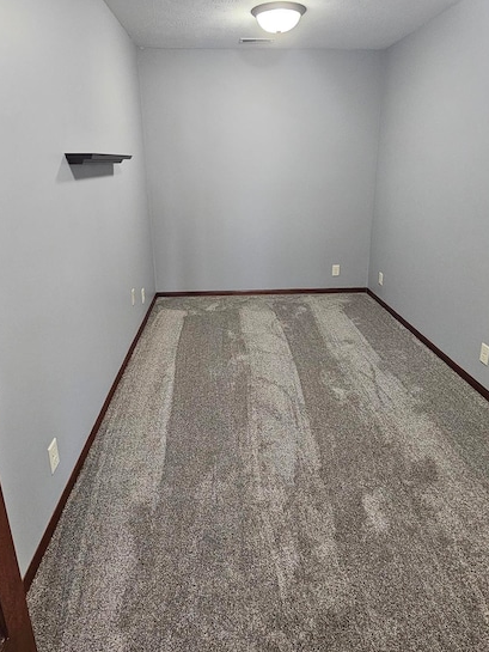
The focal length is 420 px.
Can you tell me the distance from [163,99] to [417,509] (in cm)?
377

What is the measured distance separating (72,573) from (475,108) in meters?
3.14

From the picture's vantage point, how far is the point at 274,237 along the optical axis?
14.2 ft

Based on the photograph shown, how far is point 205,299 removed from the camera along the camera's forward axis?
4.41 metres

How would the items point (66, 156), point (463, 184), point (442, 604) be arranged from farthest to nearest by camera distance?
point (463, 184) → point (66, 156) → point (442, 604)

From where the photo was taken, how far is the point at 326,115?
389 centimetres

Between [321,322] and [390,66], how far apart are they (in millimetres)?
2418

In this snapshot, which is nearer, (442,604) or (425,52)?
(442,604)

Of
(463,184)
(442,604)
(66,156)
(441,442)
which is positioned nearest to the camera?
(442,604)

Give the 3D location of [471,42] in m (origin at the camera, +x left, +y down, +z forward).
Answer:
(-1.41, -1.77, 2.44)

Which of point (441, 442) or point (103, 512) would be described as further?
point (441, 442)

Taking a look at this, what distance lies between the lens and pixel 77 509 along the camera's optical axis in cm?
191

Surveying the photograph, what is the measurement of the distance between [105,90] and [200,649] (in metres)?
2.87

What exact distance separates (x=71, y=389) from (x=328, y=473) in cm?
127

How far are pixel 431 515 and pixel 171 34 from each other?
3.65 meters

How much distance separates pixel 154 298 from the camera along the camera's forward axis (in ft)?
14.5

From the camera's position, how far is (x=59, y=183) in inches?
72.4

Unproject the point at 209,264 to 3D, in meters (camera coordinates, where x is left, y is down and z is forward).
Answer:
(0.36, -0.67, 4.39)

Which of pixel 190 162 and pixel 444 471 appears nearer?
pixel 444 471

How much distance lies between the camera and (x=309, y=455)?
2.19 metres

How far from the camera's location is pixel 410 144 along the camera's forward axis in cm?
335

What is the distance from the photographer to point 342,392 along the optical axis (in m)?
2.71

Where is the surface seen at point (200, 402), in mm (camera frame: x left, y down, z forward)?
(267, 450, 2640)
